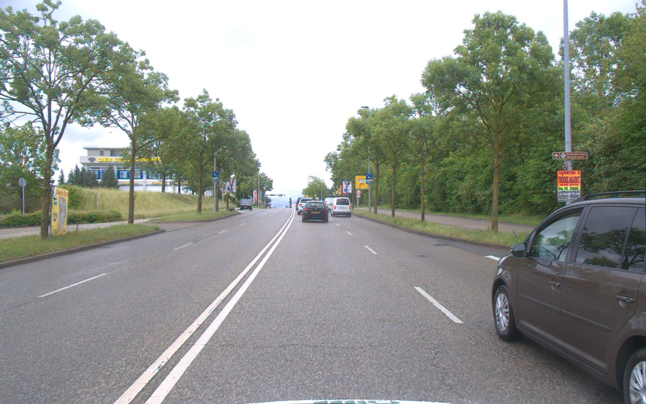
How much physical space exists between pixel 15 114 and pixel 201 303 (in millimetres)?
15167

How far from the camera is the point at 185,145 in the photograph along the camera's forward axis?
46.2 metres

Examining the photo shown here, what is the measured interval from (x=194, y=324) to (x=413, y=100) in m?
26.1

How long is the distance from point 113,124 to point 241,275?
18530 millimetres

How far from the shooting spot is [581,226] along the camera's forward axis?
4.87 meters

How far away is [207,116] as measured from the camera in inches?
1798

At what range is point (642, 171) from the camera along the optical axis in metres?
20.6

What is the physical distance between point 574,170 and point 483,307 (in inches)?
851

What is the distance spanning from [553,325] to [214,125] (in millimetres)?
42363

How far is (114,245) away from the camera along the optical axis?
20.6 m

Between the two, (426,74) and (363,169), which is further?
(363,169)

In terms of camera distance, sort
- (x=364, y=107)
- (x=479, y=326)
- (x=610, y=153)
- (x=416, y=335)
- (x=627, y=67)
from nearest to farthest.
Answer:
(x=416, y=335), (x=479, y=326), (x=627, y=67), (x=610, y=153), (x=364, y=107)

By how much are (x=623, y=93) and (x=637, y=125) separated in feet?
4.49

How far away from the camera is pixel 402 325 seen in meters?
6.90

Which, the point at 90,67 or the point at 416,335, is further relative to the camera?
the point at 90,67

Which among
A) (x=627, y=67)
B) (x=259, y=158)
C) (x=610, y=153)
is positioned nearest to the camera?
(x=627, y=67)

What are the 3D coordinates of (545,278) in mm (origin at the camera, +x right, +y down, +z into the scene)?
(2101, 736, 5261)

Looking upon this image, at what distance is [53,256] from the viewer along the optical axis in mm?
16532

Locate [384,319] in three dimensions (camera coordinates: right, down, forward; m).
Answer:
(0.74, 1.51, 7.13)

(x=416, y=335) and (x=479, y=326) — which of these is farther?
(x=479, y=326)

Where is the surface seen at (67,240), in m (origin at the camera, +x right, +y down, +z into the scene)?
(-9.20, 1.42, 19.19)

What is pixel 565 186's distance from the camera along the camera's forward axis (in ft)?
92.0

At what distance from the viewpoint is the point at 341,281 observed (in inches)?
415
